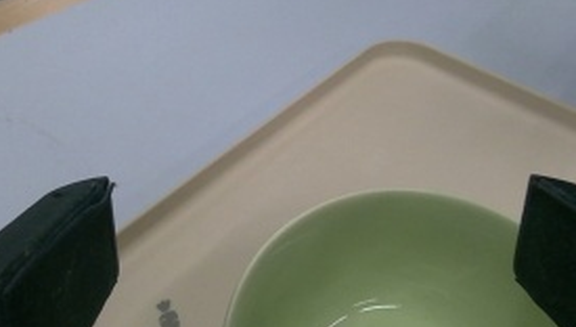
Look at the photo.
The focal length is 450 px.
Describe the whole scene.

A shiny green bowl sits on a beige tray with a raised rim, and the tray rests on a pale bluish-grey surface. A small grey printed mark is visible on the tray to the left of the bowl. Two dark gripper fingers come in from the left and right edges of the view.

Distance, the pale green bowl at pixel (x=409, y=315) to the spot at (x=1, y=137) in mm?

250 mm

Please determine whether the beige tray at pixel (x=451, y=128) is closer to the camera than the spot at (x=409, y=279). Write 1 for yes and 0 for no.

0

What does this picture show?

It shows a green bowl on a beige tray, seen between two dark gripper fingers.

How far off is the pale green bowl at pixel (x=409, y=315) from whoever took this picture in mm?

191 mm

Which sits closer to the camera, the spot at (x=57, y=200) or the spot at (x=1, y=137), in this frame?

The spot at (x=57, y=200)

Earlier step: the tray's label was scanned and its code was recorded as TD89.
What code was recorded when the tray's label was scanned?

TD89

